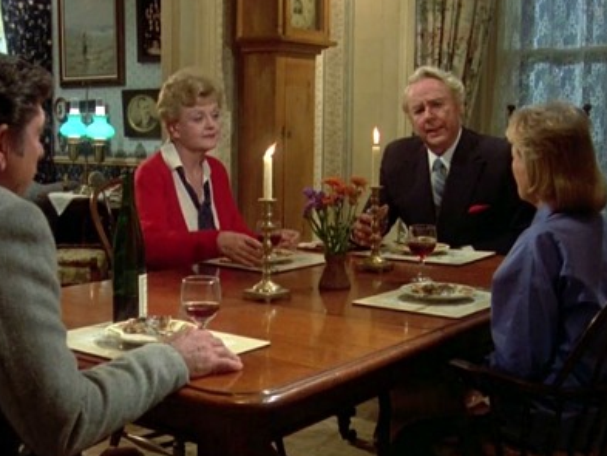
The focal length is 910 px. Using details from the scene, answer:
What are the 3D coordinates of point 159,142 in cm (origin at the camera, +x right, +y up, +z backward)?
(-98, 58, -622)

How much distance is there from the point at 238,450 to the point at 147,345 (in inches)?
8.8

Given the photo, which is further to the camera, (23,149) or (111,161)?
(111,161)

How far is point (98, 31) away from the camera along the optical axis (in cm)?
650

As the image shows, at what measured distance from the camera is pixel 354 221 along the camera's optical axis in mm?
2285

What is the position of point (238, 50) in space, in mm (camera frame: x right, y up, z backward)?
(-306, 832, -4306)

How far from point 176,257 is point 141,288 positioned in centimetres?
88

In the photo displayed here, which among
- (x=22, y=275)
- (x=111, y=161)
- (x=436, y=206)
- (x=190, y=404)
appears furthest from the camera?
(x=111, y=161)

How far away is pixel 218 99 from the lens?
2975 mm

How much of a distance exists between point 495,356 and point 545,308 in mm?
148

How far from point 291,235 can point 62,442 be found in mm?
1669

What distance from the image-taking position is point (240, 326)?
6.02 ft

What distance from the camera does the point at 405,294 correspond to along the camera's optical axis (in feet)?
7.10

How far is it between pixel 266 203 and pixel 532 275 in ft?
2.01

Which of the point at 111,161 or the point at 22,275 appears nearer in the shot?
the point at 22,275

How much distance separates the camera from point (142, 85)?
6.33m

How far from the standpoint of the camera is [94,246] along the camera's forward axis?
4718 millimetres

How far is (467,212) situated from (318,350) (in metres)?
1.73

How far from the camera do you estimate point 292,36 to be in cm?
421

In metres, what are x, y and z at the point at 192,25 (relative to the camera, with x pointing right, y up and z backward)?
(-0.51, 0.93, -4.21)

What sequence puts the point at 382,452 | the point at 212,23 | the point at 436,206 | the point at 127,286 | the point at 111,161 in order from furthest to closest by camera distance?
the point at 111,161
the point at 212,23
the point at 436,206
the point at 382,452
the point at 127,286

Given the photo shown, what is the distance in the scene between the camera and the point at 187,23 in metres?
4.22
